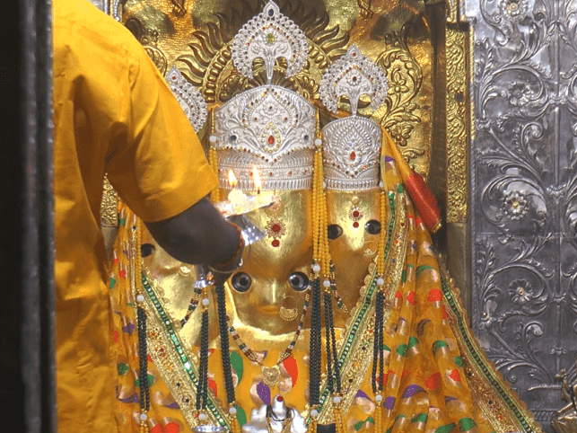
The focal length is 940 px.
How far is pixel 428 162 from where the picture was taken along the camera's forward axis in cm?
433

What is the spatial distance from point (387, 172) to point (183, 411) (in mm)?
1319

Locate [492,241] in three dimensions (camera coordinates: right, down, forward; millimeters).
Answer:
(857, 104, 3949)

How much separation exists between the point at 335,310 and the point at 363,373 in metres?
0.33

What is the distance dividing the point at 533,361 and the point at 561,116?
1.04 metres

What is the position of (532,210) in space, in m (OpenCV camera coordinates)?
(1.03, -0.02, 3.94)

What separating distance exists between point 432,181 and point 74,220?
3.04 meters

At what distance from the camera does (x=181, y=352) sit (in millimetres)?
3882

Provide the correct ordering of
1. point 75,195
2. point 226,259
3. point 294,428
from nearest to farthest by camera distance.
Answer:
point 75,195 < point 226,259 < point 294,428

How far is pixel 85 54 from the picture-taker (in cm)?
142

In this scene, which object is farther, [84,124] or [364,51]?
[364,51]

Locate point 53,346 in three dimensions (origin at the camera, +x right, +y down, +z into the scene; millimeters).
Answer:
(-133, 73, 537)

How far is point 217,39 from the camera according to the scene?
4269 millimetres

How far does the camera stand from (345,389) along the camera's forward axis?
3.94 meters

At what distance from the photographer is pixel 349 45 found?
4.26m

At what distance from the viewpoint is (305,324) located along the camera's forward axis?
4136mm

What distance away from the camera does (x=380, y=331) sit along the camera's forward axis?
3945 millimetres

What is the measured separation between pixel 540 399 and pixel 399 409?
1.96 feet

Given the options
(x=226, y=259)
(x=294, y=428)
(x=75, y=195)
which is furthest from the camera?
(x=294, y=428)

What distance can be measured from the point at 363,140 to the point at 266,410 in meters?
1.23

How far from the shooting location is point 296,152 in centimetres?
401

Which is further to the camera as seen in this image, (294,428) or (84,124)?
(294,428)
